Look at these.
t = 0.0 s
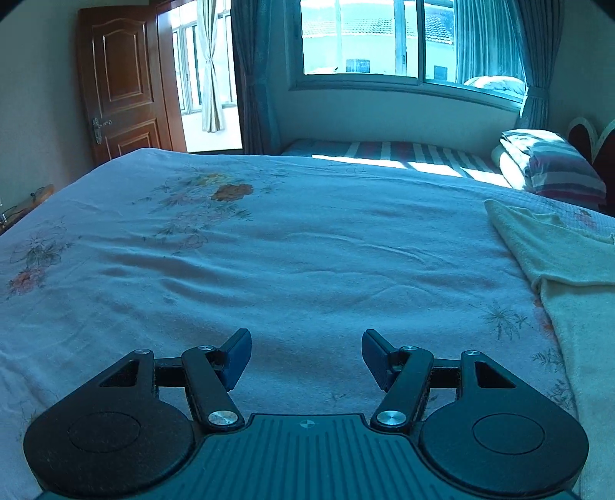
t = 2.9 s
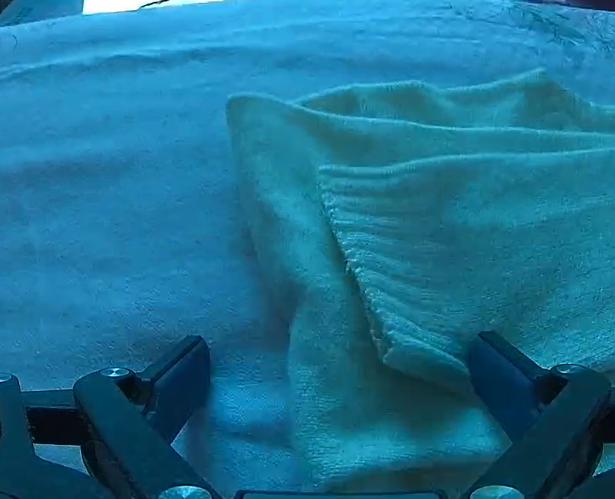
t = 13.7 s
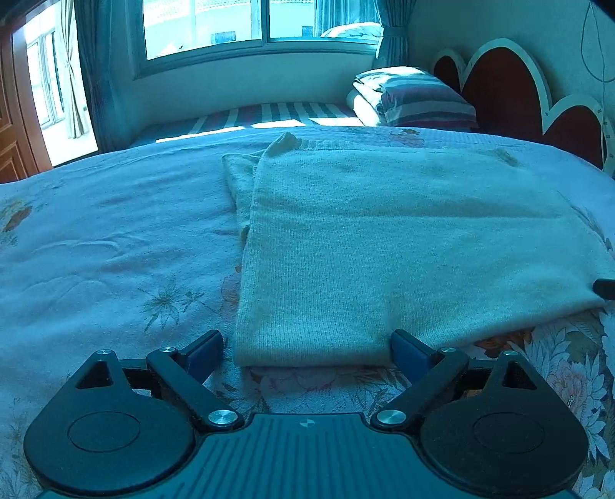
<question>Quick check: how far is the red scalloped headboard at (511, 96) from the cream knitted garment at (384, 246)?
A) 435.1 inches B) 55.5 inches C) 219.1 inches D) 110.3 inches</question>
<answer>B</answer>
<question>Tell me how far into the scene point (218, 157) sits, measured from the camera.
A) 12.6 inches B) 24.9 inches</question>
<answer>A</answer>
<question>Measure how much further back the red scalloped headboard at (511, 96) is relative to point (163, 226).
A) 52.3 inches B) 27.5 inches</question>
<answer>B</answer>
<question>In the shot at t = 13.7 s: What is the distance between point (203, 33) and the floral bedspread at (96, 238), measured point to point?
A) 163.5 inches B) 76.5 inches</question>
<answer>B</answer>
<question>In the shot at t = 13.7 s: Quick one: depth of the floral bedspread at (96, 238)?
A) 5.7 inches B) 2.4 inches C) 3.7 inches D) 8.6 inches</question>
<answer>D</answer>
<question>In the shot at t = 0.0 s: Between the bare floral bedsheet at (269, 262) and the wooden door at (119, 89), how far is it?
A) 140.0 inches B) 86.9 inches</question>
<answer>B</answer>
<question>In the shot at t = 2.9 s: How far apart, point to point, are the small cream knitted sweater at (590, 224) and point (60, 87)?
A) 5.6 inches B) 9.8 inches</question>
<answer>B</answer>
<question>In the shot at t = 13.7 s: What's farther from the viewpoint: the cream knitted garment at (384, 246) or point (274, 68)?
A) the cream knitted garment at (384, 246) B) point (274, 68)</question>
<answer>B</answer>
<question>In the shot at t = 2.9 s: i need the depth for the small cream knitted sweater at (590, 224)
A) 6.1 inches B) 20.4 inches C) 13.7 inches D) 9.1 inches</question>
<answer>A</answer>
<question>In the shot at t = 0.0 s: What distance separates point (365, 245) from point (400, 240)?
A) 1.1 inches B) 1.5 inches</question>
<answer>B</answer>
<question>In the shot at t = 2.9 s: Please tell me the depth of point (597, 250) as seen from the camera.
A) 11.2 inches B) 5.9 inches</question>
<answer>B</answer>
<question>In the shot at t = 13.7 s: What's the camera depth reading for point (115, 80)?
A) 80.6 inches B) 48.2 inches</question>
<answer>B</answer>
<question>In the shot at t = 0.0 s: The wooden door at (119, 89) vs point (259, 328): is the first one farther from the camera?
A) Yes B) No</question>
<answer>A</answer>
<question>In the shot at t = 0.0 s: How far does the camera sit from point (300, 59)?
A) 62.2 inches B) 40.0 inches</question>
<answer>A</answer>
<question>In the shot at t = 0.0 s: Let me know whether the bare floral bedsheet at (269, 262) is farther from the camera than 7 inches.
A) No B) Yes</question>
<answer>B</answer>
